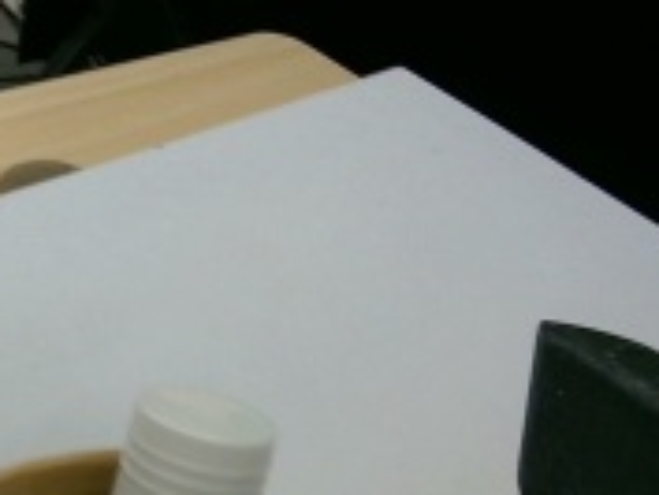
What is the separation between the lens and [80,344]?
0.271m

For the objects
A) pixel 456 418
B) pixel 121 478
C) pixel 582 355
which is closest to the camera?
pixel 582 355

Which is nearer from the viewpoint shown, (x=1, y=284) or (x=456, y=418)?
(x=1, y=284)

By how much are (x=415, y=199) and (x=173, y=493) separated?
0.295 metres

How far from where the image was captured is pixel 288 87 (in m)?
0.505

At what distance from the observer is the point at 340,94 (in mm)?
472

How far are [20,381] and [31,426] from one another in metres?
0.019

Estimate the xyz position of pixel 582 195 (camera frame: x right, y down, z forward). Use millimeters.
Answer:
(130, -26, 459)

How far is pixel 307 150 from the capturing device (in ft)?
1.363

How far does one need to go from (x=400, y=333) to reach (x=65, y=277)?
0.437ft

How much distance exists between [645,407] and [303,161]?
0.329 m

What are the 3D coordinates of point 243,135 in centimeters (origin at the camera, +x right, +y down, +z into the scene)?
(-4.4, -5.6, 40.9)

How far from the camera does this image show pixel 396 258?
36.8 centimetres

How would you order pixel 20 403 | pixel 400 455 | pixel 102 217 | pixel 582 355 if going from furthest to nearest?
pixel 102 217
pixel 400 455
pixel 20 403
pixel 582 355

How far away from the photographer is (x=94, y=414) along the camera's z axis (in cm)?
25.0

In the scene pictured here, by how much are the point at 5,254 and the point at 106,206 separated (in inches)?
2.11

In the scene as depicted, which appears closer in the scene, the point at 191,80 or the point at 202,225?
the point at 202,225

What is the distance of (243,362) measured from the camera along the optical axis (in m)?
0.290

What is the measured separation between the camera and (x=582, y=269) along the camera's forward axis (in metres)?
0.405

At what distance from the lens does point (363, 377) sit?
30.3 cm

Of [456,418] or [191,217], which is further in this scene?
[191,217]

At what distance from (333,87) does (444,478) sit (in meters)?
0.304

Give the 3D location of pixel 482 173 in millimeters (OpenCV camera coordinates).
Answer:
(77, -38, 448)
